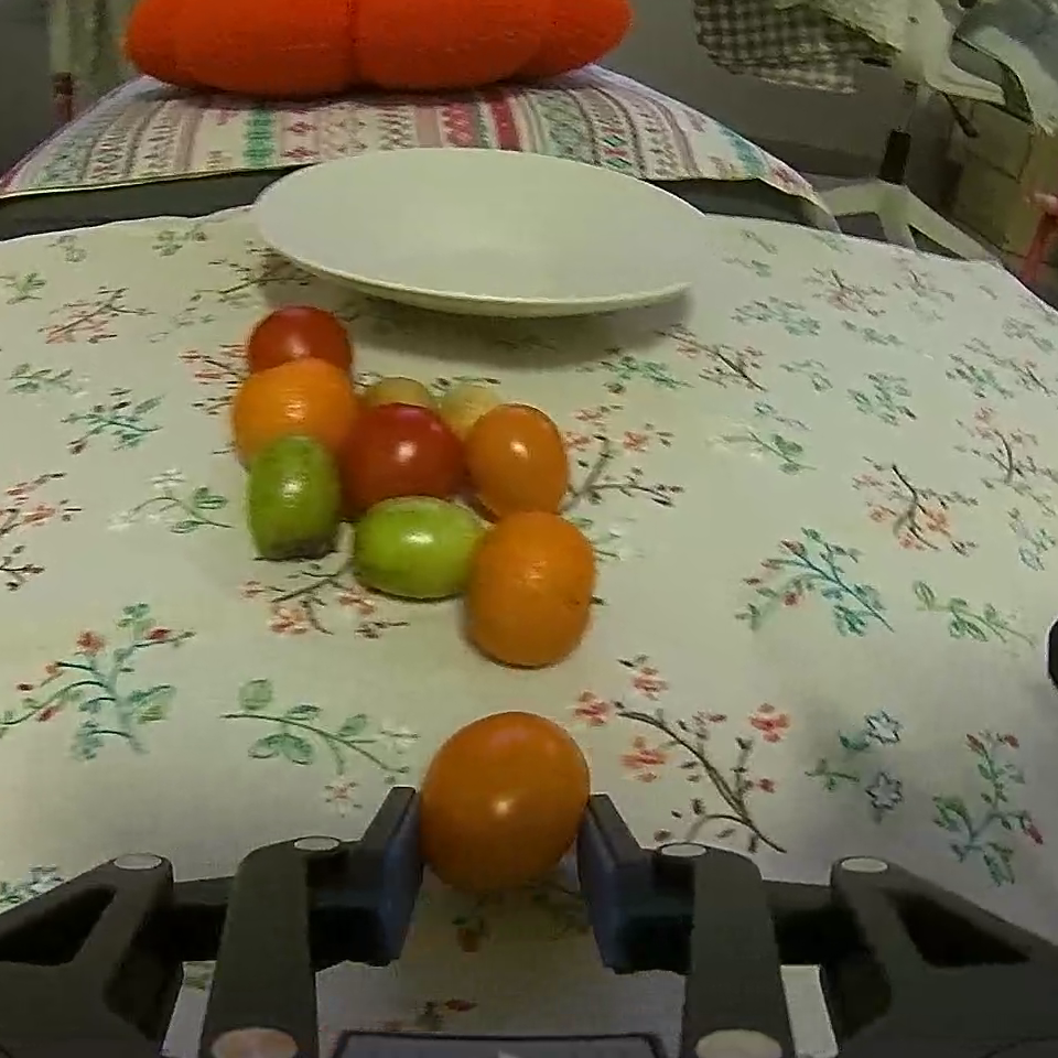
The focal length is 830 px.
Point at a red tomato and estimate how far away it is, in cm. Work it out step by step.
Pixel: (397, 452)
Opposite edges: (339, 467), (458, 442)
Apparent size = sqrt((458 - 339)^2 + (467 - 442)^2) = 122 px
Actual size ≈ 3.5 cm
Distance from the camera = focal length * actual size / apparent size = 830 * 3.5 / 122 = 23.8 cm
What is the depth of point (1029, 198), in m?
1.539
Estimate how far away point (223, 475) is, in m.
0.254
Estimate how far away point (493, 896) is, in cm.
16.2
